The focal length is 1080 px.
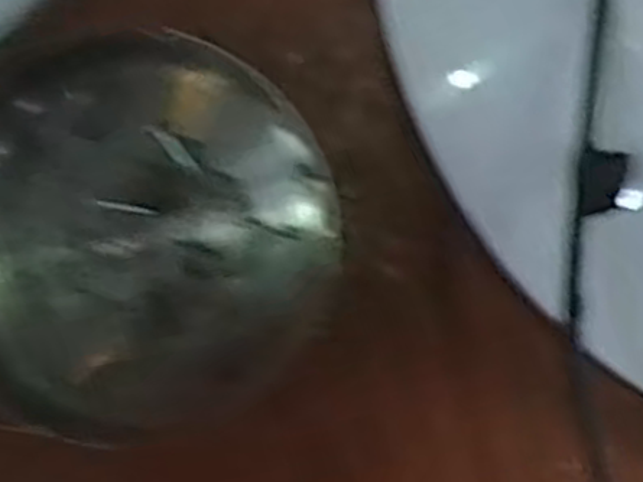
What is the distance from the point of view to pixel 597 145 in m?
0.282

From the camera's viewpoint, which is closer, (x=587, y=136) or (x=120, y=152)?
(x=587, y=136)

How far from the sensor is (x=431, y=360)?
32.8 centimetres

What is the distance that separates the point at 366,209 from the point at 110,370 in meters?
0.092

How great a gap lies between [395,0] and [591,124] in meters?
0.070

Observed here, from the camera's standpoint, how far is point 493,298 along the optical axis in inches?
13.06

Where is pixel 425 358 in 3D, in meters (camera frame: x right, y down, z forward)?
(0.032, 0.036, 0.328)

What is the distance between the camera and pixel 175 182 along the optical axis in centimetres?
33.0

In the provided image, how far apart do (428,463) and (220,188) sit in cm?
10.5

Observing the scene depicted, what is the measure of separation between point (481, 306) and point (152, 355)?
0.102m

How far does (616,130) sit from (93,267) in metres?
0.158

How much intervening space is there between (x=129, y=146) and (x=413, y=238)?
0.091 m

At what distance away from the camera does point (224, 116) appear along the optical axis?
1.072 ft

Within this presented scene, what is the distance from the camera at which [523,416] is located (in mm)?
329

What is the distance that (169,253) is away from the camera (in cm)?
32.9

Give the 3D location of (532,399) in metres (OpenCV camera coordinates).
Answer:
(0.064, 0.048, 0.329)

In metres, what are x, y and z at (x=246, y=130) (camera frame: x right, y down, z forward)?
(-0.023, -0.033, 0.327)

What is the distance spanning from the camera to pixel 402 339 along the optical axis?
1.066ft

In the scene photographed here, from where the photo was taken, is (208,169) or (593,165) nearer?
(593,165)

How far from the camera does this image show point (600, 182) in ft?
0.925
